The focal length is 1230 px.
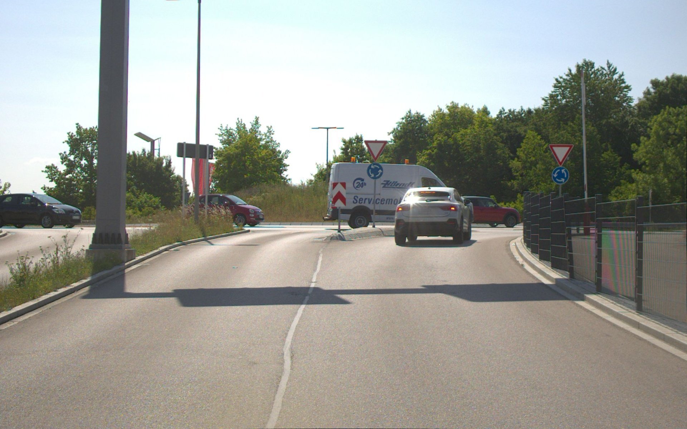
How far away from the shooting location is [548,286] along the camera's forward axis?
62.1 ft

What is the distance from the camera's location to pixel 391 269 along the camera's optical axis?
2326cm

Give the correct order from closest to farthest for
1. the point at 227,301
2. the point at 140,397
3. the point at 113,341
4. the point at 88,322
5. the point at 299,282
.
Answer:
the point at 140,397 < the point at 113,341 < the point at 88,322 < the point at 227,301 < the point at 299,282

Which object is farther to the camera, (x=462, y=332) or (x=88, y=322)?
(x=88, y=322)

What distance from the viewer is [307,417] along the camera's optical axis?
840 cm

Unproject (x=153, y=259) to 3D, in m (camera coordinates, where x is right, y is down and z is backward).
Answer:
(-4.06, 1.07, -26.51)

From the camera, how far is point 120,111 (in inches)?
1003

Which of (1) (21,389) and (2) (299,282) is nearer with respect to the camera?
(1) (21,389)

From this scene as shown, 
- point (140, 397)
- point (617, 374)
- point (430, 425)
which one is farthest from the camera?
point (617, 374)

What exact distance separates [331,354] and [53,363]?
8.46 feet

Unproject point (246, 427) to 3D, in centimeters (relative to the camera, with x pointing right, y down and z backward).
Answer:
(-62, 142, -802)

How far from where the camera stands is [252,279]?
2112 cm

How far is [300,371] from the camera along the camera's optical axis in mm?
10591

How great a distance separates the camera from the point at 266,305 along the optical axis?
1639cm

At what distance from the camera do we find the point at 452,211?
32.3 m

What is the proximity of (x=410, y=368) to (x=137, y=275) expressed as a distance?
12175 millimetres

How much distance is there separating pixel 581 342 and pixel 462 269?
10.7m

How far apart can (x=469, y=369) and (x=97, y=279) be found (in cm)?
1109

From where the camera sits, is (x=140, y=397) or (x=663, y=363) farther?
(x=663, y=363)

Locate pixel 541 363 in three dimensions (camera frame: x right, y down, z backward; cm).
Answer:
(178, 136, -1092)

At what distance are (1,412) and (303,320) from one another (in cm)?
615

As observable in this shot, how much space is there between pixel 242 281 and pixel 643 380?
11315mm

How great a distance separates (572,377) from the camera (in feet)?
33.1
